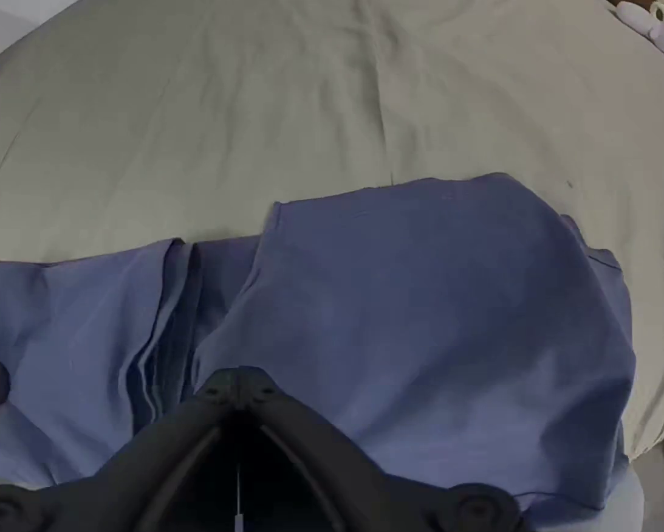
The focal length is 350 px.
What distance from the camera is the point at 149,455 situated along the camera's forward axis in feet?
0.200

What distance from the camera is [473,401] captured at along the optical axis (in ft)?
0.527

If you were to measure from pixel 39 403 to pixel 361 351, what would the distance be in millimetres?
215

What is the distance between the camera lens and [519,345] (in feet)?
0.559

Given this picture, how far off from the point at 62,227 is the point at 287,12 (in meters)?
0.351

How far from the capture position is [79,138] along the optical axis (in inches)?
11.40

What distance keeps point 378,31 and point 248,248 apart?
0.865ft

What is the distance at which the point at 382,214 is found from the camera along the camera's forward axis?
8.18 inches

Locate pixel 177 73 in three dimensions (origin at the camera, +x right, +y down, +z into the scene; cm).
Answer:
(-16.1, -21.3, 31.1)

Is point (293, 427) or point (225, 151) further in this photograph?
point (225, 151)

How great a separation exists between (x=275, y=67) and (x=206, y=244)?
7.60 inches

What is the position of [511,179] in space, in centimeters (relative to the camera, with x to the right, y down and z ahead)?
(12.4, -5.3, 21.4)

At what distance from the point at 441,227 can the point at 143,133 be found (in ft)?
0.898

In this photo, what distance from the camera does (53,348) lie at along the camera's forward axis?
0.601ft

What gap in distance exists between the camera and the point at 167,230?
22.7 centimetres

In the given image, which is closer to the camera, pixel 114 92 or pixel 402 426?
pixel 402 426

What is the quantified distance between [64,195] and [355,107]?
0.283m

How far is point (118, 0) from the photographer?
0.499 m

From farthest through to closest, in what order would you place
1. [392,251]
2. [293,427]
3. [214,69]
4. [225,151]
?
[214,69]
[225,151]
[392,251]
[293,427]

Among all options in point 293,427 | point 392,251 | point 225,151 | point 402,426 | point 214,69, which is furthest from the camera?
point 214,69

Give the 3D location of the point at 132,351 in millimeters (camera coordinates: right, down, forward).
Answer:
(-111, 52, 172)

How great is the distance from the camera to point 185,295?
19.2 cm
